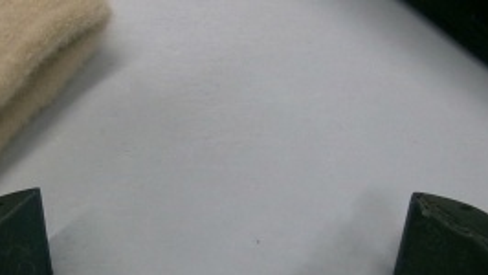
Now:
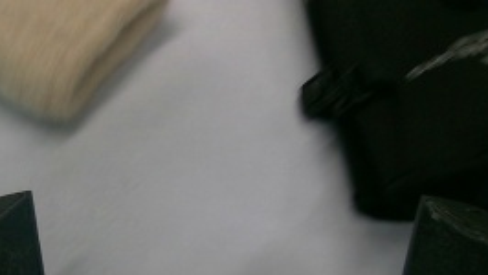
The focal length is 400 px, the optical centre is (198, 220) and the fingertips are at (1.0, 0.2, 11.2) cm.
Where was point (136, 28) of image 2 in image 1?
[56, 68]
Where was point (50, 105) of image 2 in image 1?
out of view
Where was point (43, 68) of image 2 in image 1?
out of view
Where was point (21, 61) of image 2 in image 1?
out of view
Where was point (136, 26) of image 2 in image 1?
[55, 66]
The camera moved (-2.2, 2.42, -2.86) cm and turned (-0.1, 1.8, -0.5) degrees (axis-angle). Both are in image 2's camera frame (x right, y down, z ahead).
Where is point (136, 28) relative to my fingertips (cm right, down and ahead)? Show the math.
Match in image 1: (56, 68)
Lens distortion: small
With the camera's turn undone = (56, 68) rotated by (0.1, -1.8, 0.5) degrees = (43, 64)
Disparity in x = 43 - 136 = -93 px
Pixels from centre = 43 - 198 = -155 px
Depth = (focal length × move right - pixels from centre × move ahead) / disparity = (400 × (-2.2) - (-155) × (-2.86)) / (-93) = (-880 - 443.3) / (-93) = -1323.3 / (-93) = 14.2 cm
Right of the camera = (x - centre x) × depth / focal length = (136 - 198) × 14.2 / 400 = -2.2 cm
Down from the camera = (y - centre y) × depth / focal length = (28 - 220) × 14.2 / 400 = -6.8 cm
From the fingertips = (right, down, depth) - fingertips = (-2.2, -6.8, 14.2) - (1.0, 0.2, 11.2) = (-3.2, -7.0, 3.0) cm
Between the fingers? no
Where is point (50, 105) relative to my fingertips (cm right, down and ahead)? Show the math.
Match in image 1: out of view, so can't triangulate
Depth ≈ 12.6 cm
Right of the camera = (x - centre x) × depth / focal length = (50 - 198) × 12.6 / 400 = -4.7 cm
Down from the camera = (y - centre y) × depth / focal length = (105 - 220) × 12.6 / 400 = -3.6 cm
From the fingertips = (right, down, depth) - fingertips = (-4.7, -3.6, 12.6) - (1.0, 0.2, 11.2) = (-5.7, -3.8, 1.4) cm
Between the fingers? no
